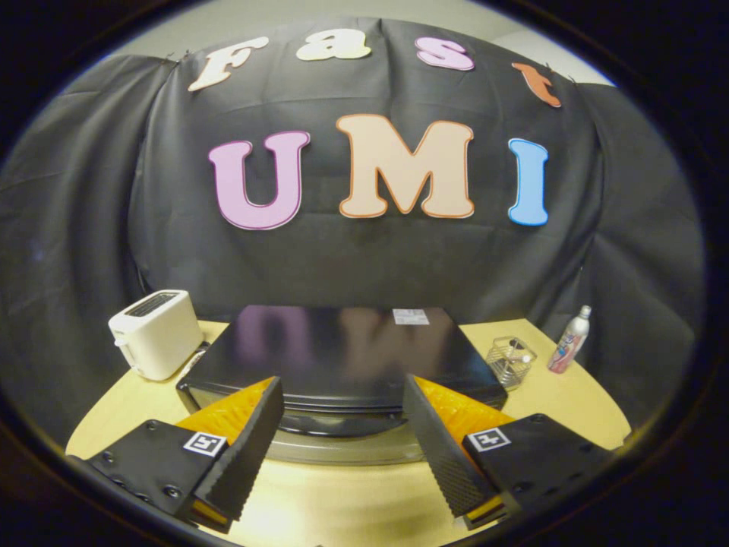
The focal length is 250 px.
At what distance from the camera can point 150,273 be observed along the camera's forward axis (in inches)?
24.73

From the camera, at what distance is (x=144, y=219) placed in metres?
0.56

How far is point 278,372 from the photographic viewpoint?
0.22 m

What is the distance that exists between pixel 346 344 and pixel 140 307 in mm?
510

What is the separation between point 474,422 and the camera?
7.9 centimetres

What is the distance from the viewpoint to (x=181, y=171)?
21.00 inches

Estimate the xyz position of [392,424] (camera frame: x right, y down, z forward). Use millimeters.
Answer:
(28, 154, 183)

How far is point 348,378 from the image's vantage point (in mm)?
222

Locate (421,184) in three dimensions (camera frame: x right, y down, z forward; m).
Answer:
(0.142, -0.254, 0.571)

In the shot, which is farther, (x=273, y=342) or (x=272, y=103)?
(x=272, y=103)

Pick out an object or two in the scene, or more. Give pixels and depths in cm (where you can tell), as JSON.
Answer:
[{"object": "pale wooden desk", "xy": [342, 501]}, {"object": "black toaster oven", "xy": [342, 358], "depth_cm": 25.6}, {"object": "bottle", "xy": [570, 340]}, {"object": "white toaster", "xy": [156, 332], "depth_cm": 35.3}, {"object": "small wire basket", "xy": [512, 362]}]

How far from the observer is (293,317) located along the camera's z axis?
0.35m

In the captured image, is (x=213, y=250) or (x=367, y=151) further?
(x=213, y=250)

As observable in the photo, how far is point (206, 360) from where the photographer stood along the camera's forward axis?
22.8cm

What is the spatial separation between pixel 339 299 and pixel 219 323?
40.9cm

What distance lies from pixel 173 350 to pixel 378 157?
699 mm

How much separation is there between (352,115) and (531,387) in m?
0.83

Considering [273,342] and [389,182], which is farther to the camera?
[389,182]
